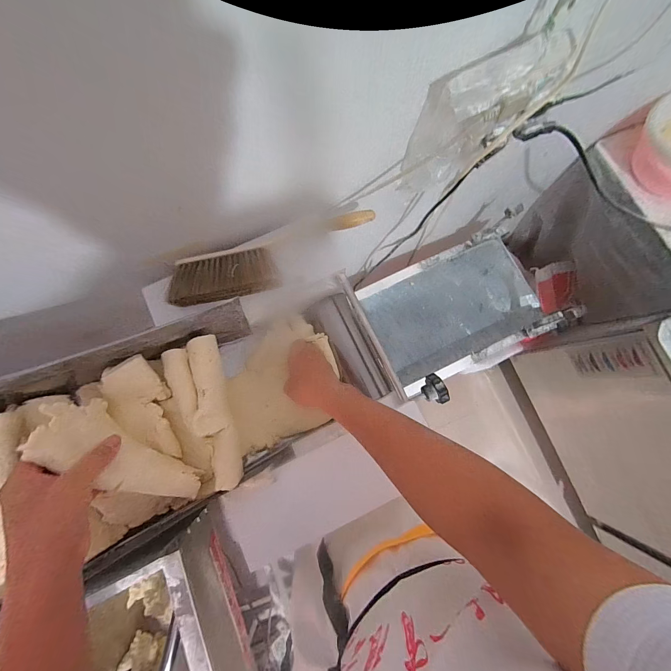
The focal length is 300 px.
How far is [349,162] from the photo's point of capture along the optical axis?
1.739 ft

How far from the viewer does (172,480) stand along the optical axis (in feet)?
1.307

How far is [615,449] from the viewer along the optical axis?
3.454 ft

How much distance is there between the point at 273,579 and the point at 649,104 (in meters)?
1.677

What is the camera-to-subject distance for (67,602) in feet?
0.909

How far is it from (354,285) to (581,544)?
0.915 meters

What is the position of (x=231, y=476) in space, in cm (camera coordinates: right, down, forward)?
(-15.1, 20.5, 43.1)

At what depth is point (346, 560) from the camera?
49.1cm

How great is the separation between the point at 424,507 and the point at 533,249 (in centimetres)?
141.4

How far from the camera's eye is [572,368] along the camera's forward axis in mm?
1064

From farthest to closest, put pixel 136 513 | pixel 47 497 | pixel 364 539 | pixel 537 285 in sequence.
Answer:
pixel 537 285, pixel 364 539, pixel 136 513, pixel 47 497

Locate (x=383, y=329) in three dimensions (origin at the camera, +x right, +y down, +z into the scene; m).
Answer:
(0.158, -0.021, 0.972)

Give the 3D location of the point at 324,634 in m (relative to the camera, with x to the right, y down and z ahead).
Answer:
(-0.015, 0.421, 0.418)

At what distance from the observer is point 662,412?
2.640 feet

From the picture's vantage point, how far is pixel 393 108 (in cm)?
47.8

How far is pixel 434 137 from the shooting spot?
45.5 cm

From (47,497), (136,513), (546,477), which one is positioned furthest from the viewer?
(546,477)

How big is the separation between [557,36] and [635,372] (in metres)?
0.871

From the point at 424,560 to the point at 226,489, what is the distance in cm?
28.5

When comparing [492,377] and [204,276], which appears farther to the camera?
[492,377]

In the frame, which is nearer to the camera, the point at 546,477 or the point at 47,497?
the point at 47,497

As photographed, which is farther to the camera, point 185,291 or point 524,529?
point 185,291

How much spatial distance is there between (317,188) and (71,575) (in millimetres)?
607
